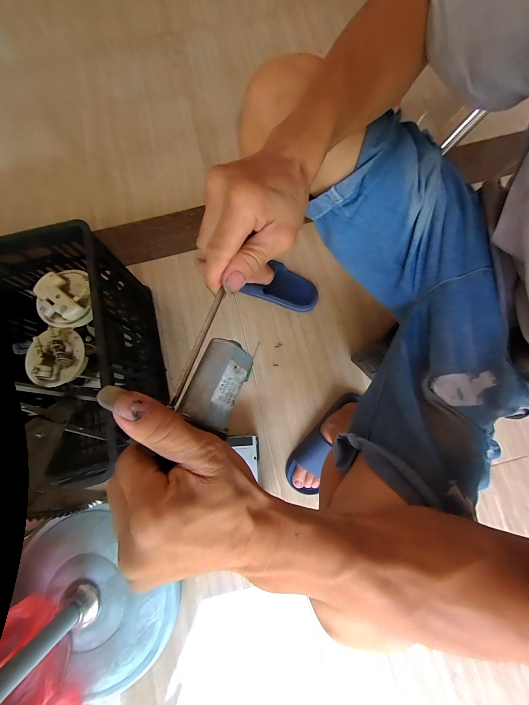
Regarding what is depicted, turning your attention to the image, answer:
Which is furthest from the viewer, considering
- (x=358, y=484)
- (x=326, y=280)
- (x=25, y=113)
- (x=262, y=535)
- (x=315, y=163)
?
(x=25, y=113)

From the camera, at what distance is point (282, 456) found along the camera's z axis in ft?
2.196

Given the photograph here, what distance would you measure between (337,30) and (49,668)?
2.242 meters

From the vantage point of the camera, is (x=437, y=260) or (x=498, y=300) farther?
(x=437, y=260)

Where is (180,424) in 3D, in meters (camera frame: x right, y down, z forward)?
(-0.049, 0.042, 0.150)

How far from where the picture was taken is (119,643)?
54.4cm

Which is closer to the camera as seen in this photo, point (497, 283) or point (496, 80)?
point (496, 80)

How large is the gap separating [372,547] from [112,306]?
1.928 feet

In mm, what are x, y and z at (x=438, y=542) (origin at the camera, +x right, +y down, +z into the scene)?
(131, 143, 192)

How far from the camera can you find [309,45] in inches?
42.66

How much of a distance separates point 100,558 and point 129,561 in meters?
0.645

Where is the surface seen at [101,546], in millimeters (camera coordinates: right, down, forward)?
(-367, 437, 576)

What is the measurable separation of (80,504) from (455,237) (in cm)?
55.5

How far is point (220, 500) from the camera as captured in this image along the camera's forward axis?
15.0 centimetres

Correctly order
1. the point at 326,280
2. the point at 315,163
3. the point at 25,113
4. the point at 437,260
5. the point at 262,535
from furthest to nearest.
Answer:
the point at 25,113, the point at 326,280, the point at 437,260, the point at 315,163, the point at 262,535

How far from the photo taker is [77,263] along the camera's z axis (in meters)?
0.579

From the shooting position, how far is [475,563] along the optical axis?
181 millimetres

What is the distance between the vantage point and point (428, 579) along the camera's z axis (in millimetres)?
172

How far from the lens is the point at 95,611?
1.771 feet

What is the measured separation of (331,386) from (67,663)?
81.2 cm

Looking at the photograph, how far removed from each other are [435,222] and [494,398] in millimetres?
243

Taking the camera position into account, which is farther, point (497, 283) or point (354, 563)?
point (497, 283)

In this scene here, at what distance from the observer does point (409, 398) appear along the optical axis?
12.81 inches
